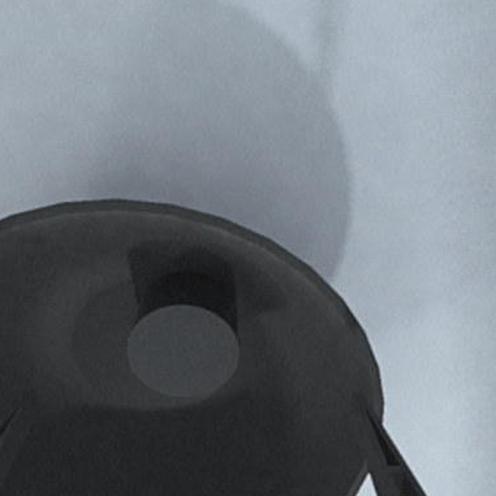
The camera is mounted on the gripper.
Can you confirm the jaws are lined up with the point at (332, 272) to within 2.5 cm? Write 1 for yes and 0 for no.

0

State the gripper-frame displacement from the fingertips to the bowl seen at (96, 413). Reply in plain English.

For the tool tip to get to the bowl seen at (96, 413), move it 4.5 cm to the left, 5.1 cm down and 5.1 cm forward.

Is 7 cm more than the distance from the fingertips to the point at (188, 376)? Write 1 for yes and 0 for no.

1

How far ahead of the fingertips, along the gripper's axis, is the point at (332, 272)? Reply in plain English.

Only counting the approach direction, the point at (332, 272) is forward of the fingertip plane by 5.9 cm.

